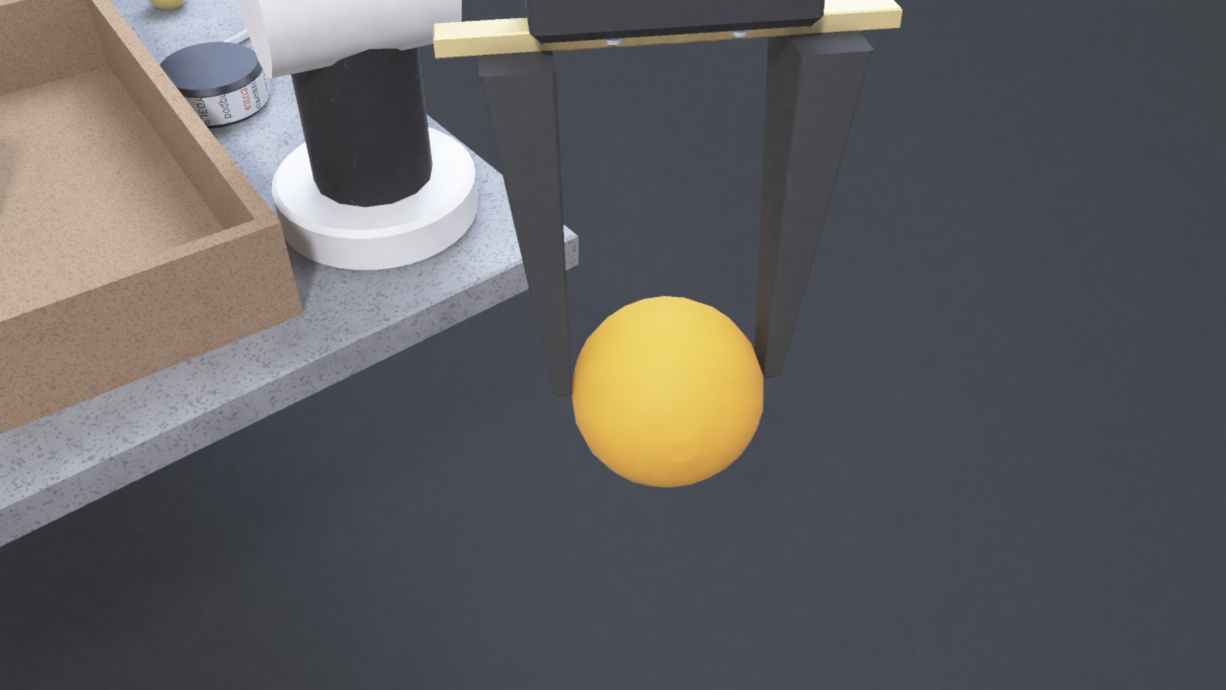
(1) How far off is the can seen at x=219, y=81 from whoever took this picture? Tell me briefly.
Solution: The can seen at x=219, y=81 is at a depth of 851 millimetres.
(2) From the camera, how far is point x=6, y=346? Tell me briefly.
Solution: From the lens, point x=6, y=346 is about 598 millimetres away.
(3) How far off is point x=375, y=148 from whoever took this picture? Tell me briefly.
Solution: From where the picture was taken, point x=375, y=148 is about 706 millimetres away.
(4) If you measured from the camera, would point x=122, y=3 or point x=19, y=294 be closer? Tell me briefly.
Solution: From the camera's viewpoint, the closer of point x=122, y=3 and point x=19, y=294 is point x=19, y=294.
